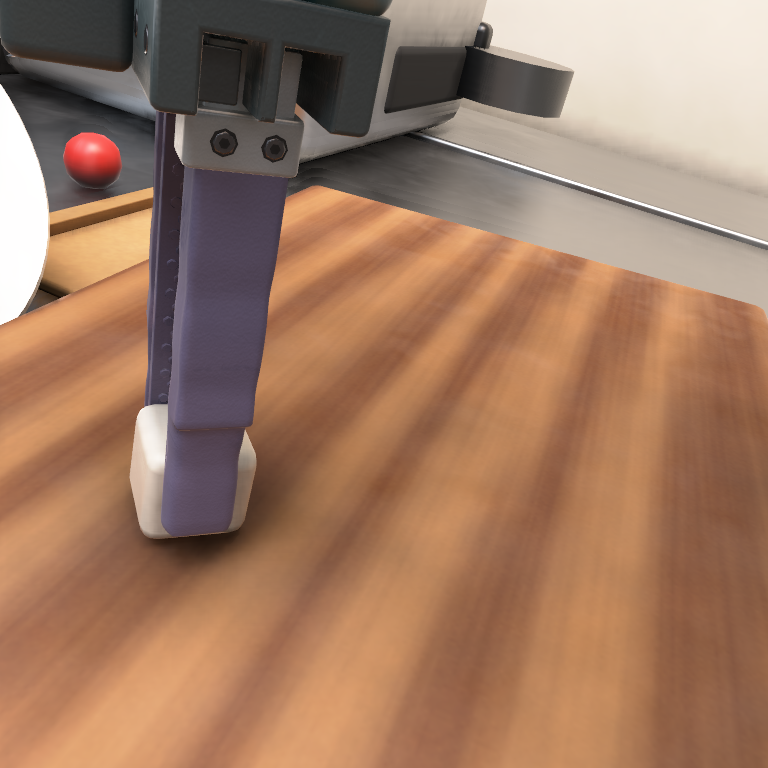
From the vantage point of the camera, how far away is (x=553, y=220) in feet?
2.426

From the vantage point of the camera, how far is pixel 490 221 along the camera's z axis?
2.244 feet

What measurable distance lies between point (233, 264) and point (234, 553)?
0.305 feet

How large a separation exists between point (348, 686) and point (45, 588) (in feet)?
0.265

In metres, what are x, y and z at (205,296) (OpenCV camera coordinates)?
(-0.037, -0.018, 0.147)

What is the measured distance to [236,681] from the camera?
0.550ft

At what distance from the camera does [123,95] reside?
2.173 ft

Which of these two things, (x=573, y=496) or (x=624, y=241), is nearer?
(x=573, y=496)

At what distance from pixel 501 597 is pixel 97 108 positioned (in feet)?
2.298

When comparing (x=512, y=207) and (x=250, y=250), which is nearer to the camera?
(x=250, y=250)

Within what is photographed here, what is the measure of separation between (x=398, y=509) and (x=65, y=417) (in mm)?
118

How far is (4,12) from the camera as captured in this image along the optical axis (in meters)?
0.120

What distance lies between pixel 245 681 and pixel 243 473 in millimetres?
54

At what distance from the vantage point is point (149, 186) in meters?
0.556

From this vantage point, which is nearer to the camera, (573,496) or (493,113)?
(573,496)

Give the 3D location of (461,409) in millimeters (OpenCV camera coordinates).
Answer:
(32, 10, 292)

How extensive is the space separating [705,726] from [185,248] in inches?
6.67

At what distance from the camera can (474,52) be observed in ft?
3.019

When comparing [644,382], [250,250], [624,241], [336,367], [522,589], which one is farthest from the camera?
[624,241]

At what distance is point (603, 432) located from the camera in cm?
29.6

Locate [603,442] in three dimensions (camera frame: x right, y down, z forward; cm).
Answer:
(8.9, 2.4, 28.9)

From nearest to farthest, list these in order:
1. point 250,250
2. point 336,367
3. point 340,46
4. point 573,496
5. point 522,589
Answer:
point 340,46, point 250,250, point 522,589, point 573,496, point 336,367

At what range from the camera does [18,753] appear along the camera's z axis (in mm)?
145
